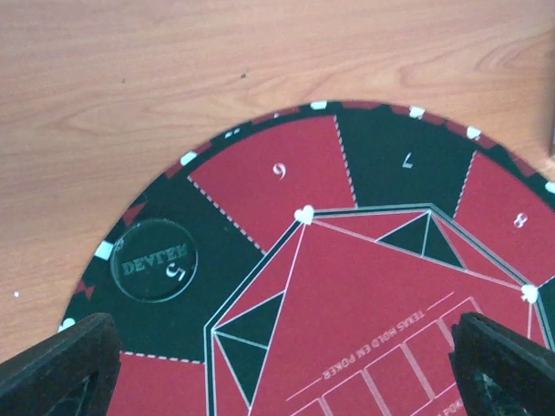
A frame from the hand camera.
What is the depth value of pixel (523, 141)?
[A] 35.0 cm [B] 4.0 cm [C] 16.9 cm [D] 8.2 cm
A
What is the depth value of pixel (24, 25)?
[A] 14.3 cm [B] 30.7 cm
B
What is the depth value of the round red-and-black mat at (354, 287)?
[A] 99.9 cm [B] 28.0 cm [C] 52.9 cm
B
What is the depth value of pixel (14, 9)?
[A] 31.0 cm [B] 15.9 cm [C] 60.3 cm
A
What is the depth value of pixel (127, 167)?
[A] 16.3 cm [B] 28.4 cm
B
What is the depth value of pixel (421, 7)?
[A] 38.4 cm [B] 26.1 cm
A
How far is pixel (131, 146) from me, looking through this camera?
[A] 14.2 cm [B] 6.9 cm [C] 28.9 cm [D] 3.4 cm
C
